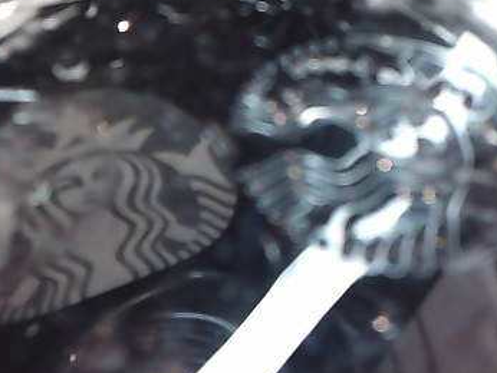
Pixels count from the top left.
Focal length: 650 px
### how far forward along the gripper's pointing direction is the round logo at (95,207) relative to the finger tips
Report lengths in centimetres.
7.7 cm.

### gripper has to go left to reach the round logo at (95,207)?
Yes.

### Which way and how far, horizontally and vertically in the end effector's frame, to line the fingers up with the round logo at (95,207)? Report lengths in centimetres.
2.8 cm left, then 3.5 cm down.

